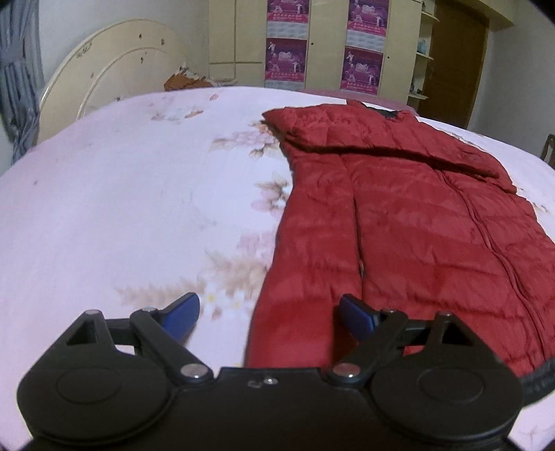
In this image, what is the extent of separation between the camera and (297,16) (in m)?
1.703

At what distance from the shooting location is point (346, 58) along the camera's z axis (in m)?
1.936

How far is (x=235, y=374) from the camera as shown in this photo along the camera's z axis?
61 mm

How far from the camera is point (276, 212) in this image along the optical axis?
241mm

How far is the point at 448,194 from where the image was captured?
0.259 meters

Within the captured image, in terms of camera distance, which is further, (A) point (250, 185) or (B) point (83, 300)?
(A) point (250, 185)

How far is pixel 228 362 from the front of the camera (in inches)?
5.34

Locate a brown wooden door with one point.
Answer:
(457,66)

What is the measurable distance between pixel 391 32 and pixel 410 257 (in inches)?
101.73

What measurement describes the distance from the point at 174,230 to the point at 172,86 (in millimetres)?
1693

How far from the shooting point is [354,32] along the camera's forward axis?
1.734 meters

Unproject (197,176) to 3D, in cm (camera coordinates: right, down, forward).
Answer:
(-8.8, -6.8, 29.0)

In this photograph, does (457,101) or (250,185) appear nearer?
(250,185)

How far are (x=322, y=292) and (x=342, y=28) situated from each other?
2532 mm

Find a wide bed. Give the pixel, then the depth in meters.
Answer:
(121, 194), 0.261 meters

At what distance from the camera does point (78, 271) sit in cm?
17.3

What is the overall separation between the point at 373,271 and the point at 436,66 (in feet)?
10.569

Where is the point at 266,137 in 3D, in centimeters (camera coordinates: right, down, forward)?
(-0.9, -14.9, 38.1)

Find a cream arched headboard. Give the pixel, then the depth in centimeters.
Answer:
(114, 72), 93.2 centimeters

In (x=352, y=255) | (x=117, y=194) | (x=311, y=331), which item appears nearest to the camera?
(x=311, y=331)
